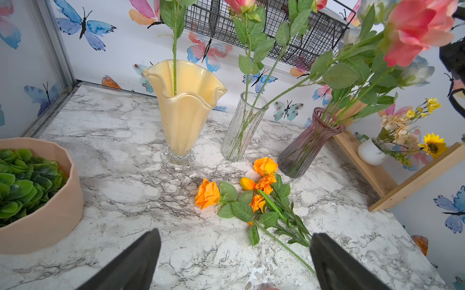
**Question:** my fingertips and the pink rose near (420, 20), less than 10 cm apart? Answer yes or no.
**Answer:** no

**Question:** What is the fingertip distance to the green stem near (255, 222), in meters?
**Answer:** 0.320 m

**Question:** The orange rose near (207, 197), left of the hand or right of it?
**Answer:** left

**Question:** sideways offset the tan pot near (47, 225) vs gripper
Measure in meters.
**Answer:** left 0.259 m

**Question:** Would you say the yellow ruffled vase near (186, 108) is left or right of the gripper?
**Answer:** left

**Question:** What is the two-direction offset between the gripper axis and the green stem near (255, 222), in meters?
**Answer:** right 0.050 m / down 0.237 m

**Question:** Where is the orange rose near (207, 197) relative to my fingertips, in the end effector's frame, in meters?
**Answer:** left 0.061 m / down 0.171 m / forward 0.217 m

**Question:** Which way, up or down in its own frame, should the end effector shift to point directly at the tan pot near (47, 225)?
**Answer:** down

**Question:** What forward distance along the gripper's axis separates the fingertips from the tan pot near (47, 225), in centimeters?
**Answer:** 9.4 cm

